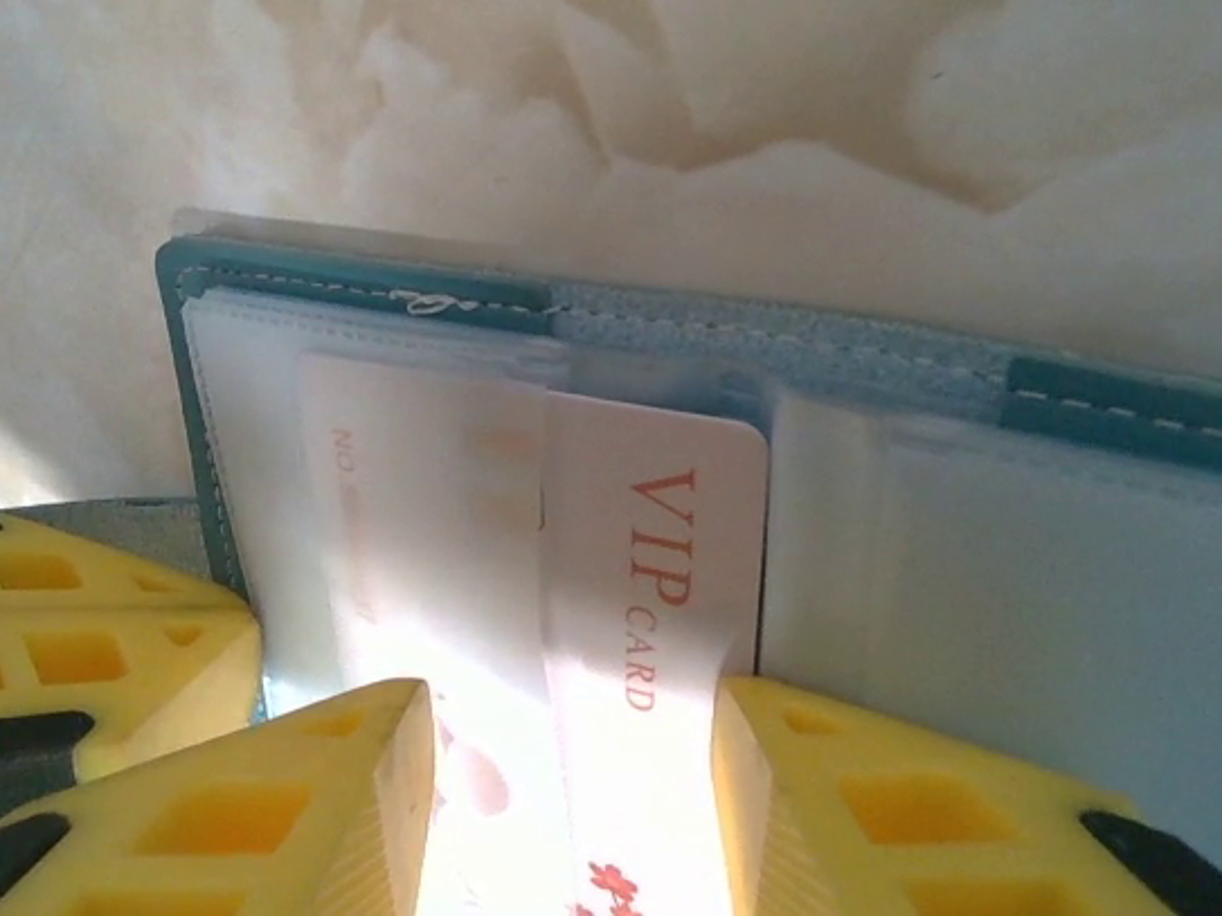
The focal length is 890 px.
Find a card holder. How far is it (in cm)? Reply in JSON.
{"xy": [1027, 545], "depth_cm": 7.5}
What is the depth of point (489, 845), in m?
0.117
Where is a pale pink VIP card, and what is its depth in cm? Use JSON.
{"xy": [651, 554], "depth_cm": 8.9}
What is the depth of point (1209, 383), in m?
0.067
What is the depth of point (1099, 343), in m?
0.070
